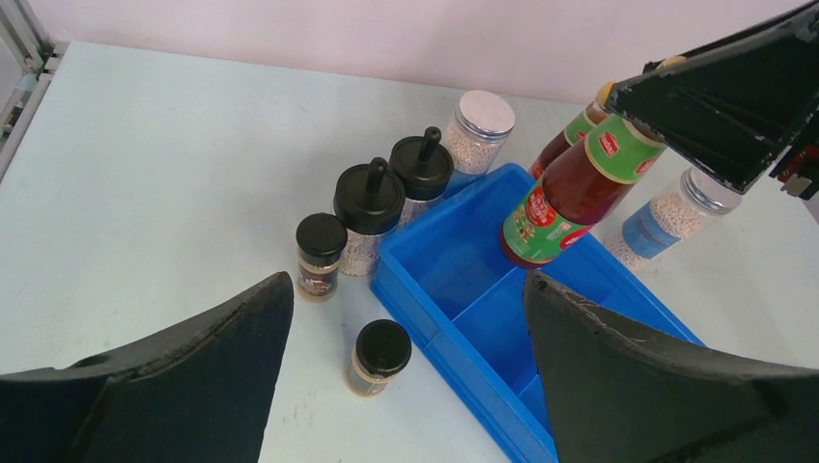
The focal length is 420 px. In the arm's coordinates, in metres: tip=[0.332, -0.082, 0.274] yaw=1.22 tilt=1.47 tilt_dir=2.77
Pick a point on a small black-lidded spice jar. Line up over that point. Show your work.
Small black-lidded spice jar: pixel (320, 231)
Going straight down, the gripper lands at: (340, 413)
Gap right in the image ≈ -0.036 m
Gap up in the image ≈ 0.118 m
Image right, in the arm's axes = (cos(yaw), sin(yaw)) = (cos(1.22), sin(1.22)) = (0.344, 0.939)
Image up, in the arm's axes = (-sin(yaw), cos(yaw)) = (-0.939, 0.344)
Move = gap right × image right + gap up × image up = -0.036 × (0.344, 0.939) + 0.118 × (-0.939, 0.344) = (-0.123, 0.007) m
New position = tip + move = (0.332, -0.082) + (-0.123, 0.007) = (0.209, -0.075) m
Distance to move = √((-0.123)² + 0.007²) = 0.123 m
Lined up before the move (within 0.02 m)? 0.123 ≥ 0.02, so no
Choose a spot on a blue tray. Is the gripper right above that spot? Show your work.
Blue tray: pixel (447, 284)
Going straight down, the gripper lands at: (340, 413)
Gap right in the image ≈ 0.103 m
Gap up in the image ≈ 0.135 m
Image right, in the arm's axes = (cos(yaw), sin(yaw)) = (cos(1.22), sin(1.22)) = (0.344, 0.939)
Image up, in the arm's axes = (-sin(yaw), cos(yaw)) = (-0.939, 0.344)
Move = gap right × image right + gap up × image up = 0.103 × (0.344, 0.939) + 0.135 × (-0.939, 0.344) = (-0.091, 0.143) m
New position = tip + move = (0.332, -0.082) + (-0.091, 0.143) = (0.241, 0.061) m
Distance to move = √((-0.091)² + 0.143²) = 0.169 m
Lined up (within 0.02 m)? 0.169 ≥ 0.02, so no
